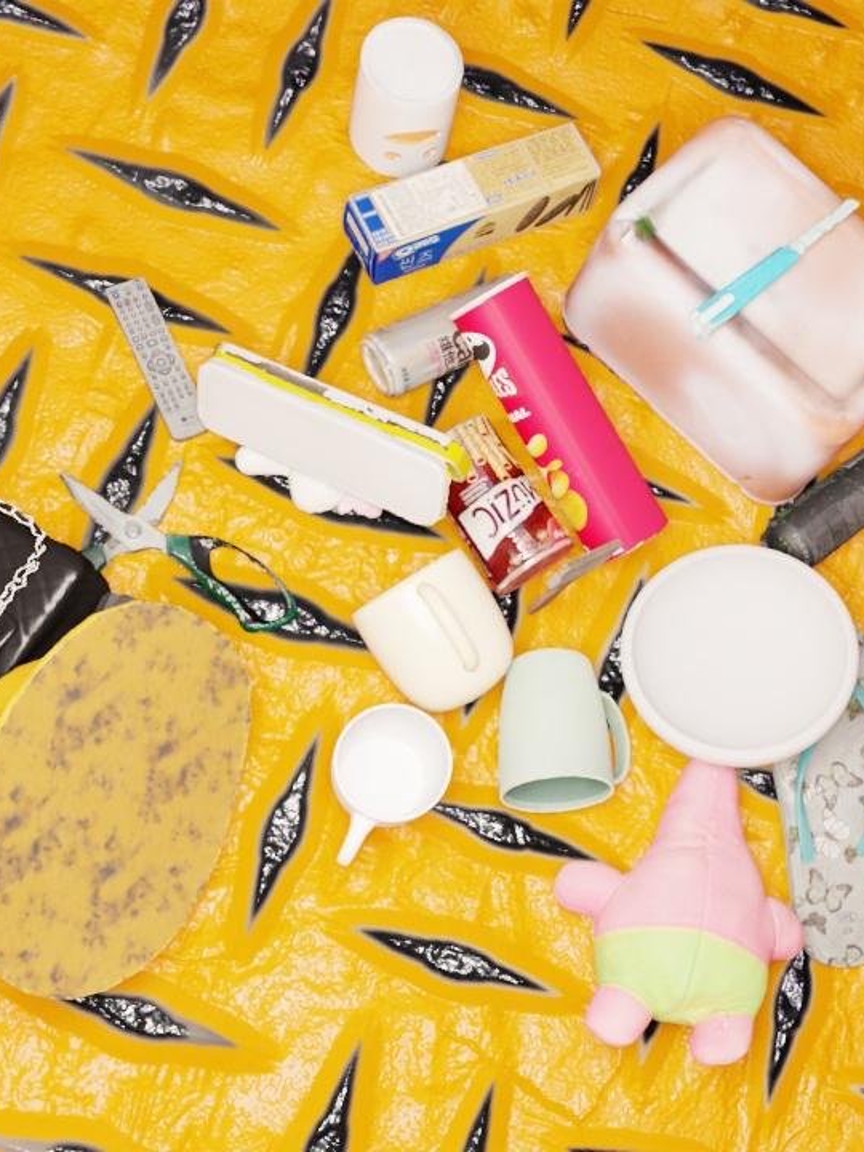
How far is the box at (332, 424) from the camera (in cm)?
107.0
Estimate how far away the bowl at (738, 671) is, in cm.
111.9
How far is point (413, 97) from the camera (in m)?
1.134
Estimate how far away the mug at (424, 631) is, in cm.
105.9
